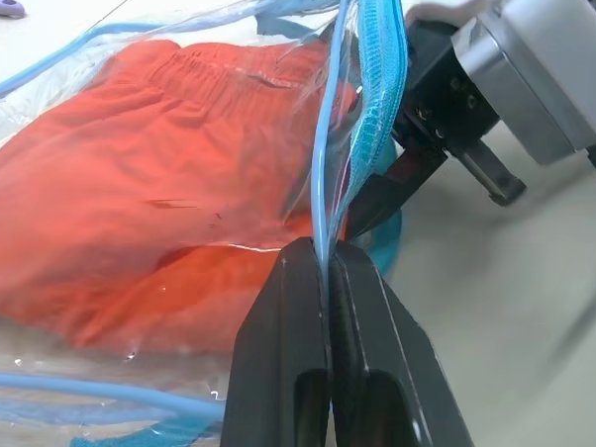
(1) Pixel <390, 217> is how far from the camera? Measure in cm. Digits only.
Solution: 17.4
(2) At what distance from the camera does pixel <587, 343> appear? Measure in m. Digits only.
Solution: 0.153
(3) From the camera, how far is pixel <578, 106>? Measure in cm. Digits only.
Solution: 10.4
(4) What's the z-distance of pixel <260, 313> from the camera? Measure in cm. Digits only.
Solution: 6.5
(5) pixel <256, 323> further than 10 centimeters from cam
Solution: no
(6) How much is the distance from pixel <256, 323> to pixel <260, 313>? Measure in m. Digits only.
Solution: 0.002
